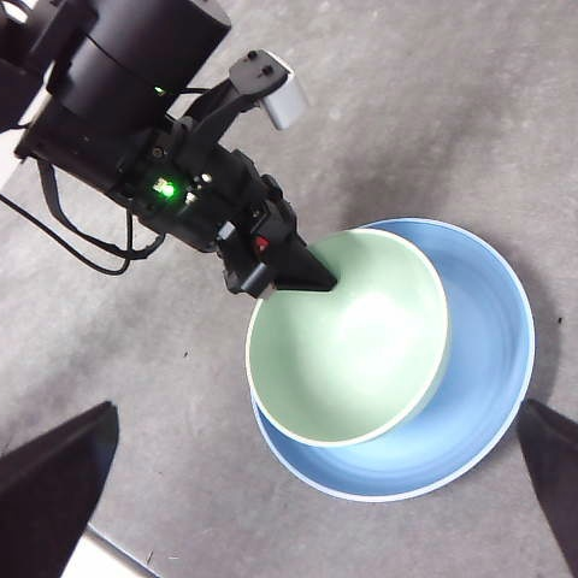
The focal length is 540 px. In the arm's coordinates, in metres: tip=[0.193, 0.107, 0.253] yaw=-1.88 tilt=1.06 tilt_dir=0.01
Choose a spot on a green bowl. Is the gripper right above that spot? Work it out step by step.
Green bowl: pixel (347, 361)
Going straight down, the gripper lands at: (527, 561)
Gap right in the image ≈ -0.089 m
Gap up in the image ≈ 0.129 m
Image right, in the arm's axes = (cos(yaw), sin(yaw)) = (cos(-1.88), sin(-1.88)) = (-0.304, -0.953)
Image up, in the arm's axes = (-sin(yaw), cos(yaw)) = (0.953, -0.304)
Move = gap right * image right + gap up * image up = -0.089 * (-0.304, -0.953) + 0.129 * (0.953, -0.304) = (0.150, 0.046) m
New position = tip + move = (0.193, 0.107) + (0.150, 0.046) = (0.343, 0.153) m
Distance to move = sqrt(0.150^2 + 0.046^2) = 0.157 m
Lined up (within 0.02 m)? 0.157 >= 0.02, so no
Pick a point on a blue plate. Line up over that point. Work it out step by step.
Blue plate: pixel (437, 446)
Going straight down, the gripper lands at: (527, 561)
Gap right in the image ≈ -0.037 m
Gap up in the image ≈ 0.065 m
Image right, in the arm's axes = (cos(yaw), sin(yaw)) = (cos(-1.88), sin(-1.88)) = (-0.304, -0.953)
Image up, in the arm's axes = (-sin(yaw), cos(yaw)) = (0.953, -0.304)
Move = gap right * image right + gap up * image up = -0.037 * (-0.304, -0.953) + 0.065 * (0.953, -0.304) = (0.073, 0.016) m
New position = tip + move = (0.193, 0.107) + (0.073, 0.016) = (0.266, 0.123) m
Distance to move = sqrt(0.073^2 + 0.016^2) = 0.075 m
Lined up to begin with (within 0.02 m)? 0.075 >= 0.02, so no
